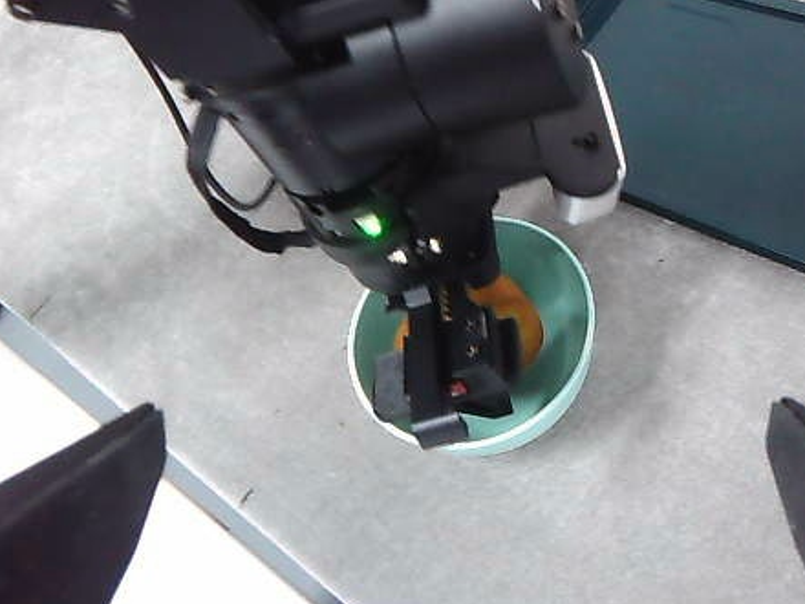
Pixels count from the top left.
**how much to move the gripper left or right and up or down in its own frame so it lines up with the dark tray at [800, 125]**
The in-plane displacement from the gripper axis to the dark tray at [800, 125] amounts to 18.2 cm to the right and 3.8 cm down.

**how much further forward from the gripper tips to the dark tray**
To be level with the dark tray, the gripper must still advance 33.8 cm.

